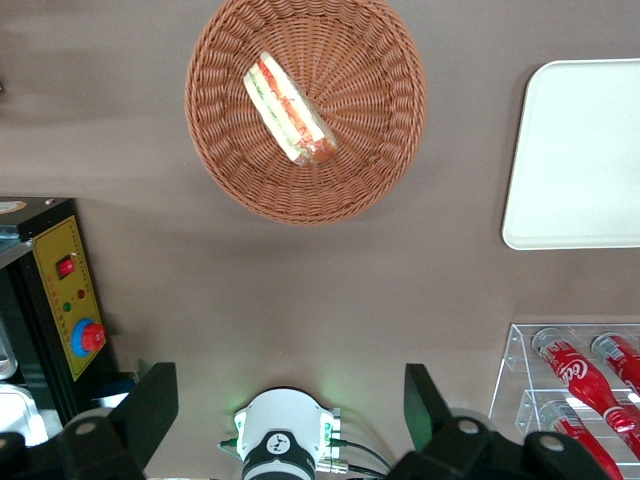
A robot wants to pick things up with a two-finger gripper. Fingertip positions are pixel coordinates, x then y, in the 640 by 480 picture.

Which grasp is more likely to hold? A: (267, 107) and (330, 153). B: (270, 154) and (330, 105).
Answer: B

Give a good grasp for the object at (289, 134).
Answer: [[265, 148], [321, 95]]

